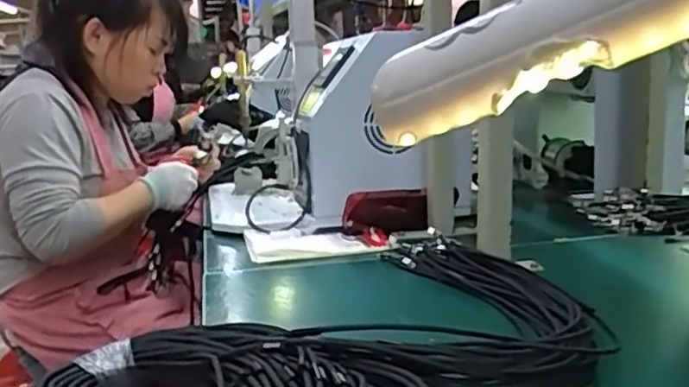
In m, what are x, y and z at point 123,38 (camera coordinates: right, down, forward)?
(-0.379, -0.265, 1.136)

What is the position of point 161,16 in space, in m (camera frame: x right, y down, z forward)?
(-0.318, -0.307, 1.155)

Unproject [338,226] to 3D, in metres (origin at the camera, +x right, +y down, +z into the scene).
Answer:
(-0.009, 0.048, 0.956)

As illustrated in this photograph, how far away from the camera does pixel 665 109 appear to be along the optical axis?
3.334 feet

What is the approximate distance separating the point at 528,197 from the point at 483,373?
2.520 ft

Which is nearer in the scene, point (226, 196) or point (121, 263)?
point (121, 263)

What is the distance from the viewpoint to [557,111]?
45.69 inches

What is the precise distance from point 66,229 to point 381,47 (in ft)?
1.727

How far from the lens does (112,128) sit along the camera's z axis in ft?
4.059

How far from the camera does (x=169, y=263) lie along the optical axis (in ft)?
4.280

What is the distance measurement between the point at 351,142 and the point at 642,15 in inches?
36.19

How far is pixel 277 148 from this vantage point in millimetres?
1279

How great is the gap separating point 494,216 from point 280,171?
16.55 inches

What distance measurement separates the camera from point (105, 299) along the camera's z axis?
113.3cm

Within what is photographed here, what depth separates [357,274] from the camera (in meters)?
0.853

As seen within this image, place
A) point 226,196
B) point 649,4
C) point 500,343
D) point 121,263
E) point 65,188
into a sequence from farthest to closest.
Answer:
1. point 226,196
2. point 121,263
3. point 65,188
4. point 500,343
5. point 649,4

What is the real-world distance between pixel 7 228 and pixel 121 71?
1.054ft

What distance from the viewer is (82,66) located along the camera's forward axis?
1.138 meters

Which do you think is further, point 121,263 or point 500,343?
point 121,263

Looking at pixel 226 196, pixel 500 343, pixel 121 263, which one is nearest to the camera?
pixel 500 343

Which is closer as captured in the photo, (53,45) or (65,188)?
(65,188)

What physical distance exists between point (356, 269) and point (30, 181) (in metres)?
0.512

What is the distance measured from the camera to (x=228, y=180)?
129.7 cm
